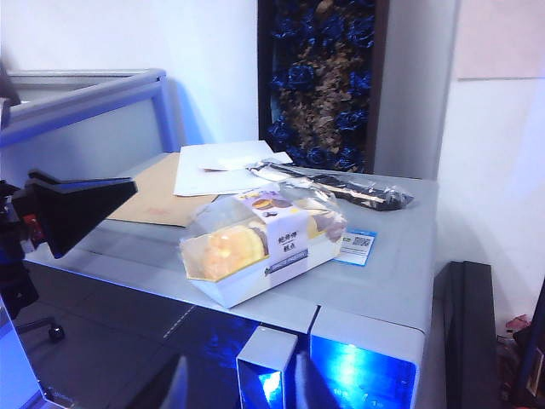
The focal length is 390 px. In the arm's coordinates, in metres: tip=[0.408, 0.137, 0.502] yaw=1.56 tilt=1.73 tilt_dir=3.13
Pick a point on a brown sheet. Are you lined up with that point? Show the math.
Brown sheet: pixel (166, 196)
Spot straight below the gripper: below the image
Offset right in the image ≈ -0.149 m
Offset up in the image ≈ 0.389 m
Image right, in the arm's axes = (cos(yaw), sin(yaw)) = (cos(1.56), sin(1.56)) = (0.011, 1.000)
Image up, in the arm's axes = (-sin(yaw), cos(yaw)) = (-1.000, 0.011)
Move = offset right × image right + offset up × image up = -0.149 × (0.011, 1.000) + 0.389 × (-1.000, 0.011) = (-0.391, -0.145) m
Target = tip + move = (0.408, 0.137) + (-0.391, -0.145) = (0.017, -0.008) m
Distance to move = √((-0.391)² + (-0.145)²) = 0.417 m
Lined up (within 0.02 m)? 0.417 ≥ 0.02, so no
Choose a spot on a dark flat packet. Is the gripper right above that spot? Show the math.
Dark flat packet: pixel (341, 187)
Spot straight below the gripper: below the image
Offset right in the image ≈ 0.076 m
Offset up in the image ≈ 0.385 m
Image right, in the arm's axes = (cos(yaw), sin(yaw)) = (cos(1.56), sin(1.56)) = (0.011, 1.000)
Image up, in the arm's axes = (-sin(yaw), cos(yaw)) = (-1.000, 0.011)
Move = offset right × image right + offset up × image up = 0.076 × (0.011, 1.000) + 0.385 × (-1.000, 0.011) = (-0.384, 0.080) m
Target = tip + move = (0.408, 0.137) + (-0.384, 0.080) = (0.024, 0.217) m
Distance to move = √((-0.384)² + 0.080²) = 0.392 m
Lined up (within 0.02 m)? 0.392 ≥ 0.02, so no
